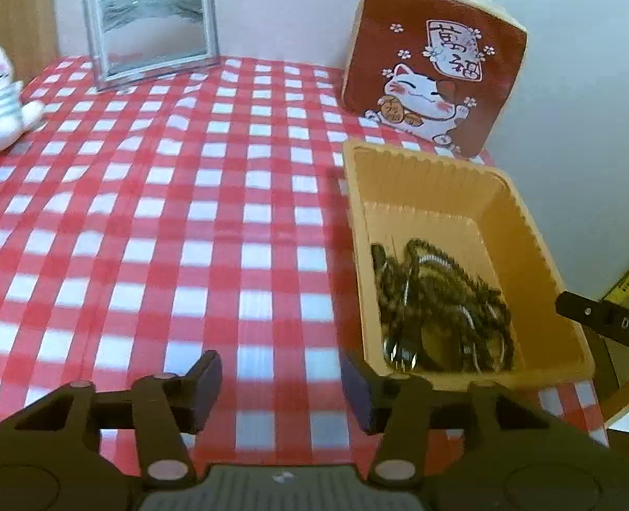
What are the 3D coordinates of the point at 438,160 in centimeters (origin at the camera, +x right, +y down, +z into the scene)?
(13.4, -10.1, 39.1)

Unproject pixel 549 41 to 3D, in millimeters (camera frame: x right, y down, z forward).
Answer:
(509, -451, 617)

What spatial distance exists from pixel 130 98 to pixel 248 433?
49.7cm

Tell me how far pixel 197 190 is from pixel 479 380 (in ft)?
1.059

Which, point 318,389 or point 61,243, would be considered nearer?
point 318,389

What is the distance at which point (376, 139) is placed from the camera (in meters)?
0.523

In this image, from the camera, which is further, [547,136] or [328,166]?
[547,136]

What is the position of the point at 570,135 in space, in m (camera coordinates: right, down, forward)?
(0.655, -0.304, 0.791)

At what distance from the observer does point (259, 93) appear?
558mm

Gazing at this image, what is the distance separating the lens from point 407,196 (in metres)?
0.423

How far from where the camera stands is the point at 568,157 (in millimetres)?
843

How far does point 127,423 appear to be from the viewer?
0.269 ft

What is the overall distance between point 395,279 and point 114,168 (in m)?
0.323

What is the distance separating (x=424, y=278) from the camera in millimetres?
330

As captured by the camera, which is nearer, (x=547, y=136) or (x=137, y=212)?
(x=137, y=212)

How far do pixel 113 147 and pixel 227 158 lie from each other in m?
0.146

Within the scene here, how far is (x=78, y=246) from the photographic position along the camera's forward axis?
12.40 inches

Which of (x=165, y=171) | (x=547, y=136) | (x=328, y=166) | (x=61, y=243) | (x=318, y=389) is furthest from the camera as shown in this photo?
(x=547, y=136)

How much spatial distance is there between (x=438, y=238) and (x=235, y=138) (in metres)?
0.274

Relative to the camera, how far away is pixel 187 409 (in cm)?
8.6

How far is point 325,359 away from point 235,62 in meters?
0.554

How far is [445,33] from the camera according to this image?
439 millimetres

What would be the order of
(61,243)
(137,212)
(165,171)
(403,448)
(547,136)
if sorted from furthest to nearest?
1. (547,136)
2. (165,171)
3. (137,212)
4. (61,243)
5. (403,448)
